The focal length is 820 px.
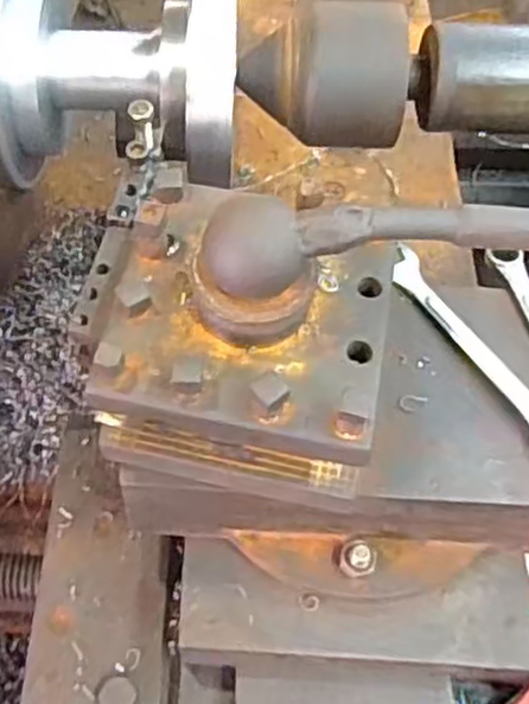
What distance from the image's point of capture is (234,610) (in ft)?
1.723

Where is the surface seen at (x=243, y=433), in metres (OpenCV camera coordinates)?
(-0.011, 0.037, 0.399)

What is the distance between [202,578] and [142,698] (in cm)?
9.2

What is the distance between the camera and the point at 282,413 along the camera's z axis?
0.396 metres

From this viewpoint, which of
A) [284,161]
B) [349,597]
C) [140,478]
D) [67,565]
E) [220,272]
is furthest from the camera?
[284,161]

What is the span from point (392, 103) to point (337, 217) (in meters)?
0.189

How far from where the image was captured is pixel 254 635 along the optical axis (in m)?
0.522

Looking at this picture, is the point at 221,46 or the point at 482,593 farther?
the point at 482,593

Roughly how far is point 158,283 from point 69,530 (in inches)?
9.83

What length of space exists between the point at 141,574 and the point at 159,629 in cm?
3.7

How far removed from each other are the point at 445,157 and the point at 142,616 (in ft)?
1.412

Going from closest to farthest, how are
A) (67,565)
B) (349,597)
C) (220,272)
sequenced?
(220,272), (349,597), (67,565)

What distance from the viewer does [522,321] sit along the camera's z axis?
20.60 inches

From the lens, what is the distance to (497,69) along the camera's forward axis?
527 millimetres

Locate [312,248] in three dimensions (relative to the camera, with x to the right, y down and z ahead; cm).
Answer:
(2.1, -4.7, 37.5)

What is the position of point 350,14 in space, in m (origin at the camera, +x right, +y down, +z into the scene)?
(0.055, -0.212, 0.502)

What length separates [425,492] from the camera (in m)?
0.479

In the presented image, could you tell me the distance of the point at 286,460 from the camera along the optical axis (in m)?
0.451

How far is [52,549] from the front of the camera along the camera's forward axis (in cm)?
59.2

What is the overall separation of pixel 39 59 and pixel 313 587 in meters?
0.368

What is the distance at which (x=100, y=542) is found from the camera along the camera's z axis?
0.599 m

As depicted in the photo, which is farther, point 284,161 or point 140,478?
point 284,161

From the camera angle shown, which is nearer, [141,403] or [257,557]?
[141,403]
